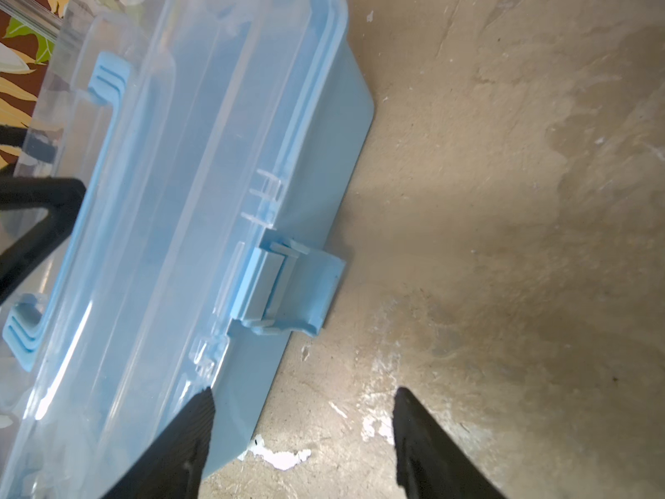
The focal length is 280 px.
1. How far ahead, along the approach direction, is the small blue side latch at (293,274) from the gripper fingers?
2.1 in
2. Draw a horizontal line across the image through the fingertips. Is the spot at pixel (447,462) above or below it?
below
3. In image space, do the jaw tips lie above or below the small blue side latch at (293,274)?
below
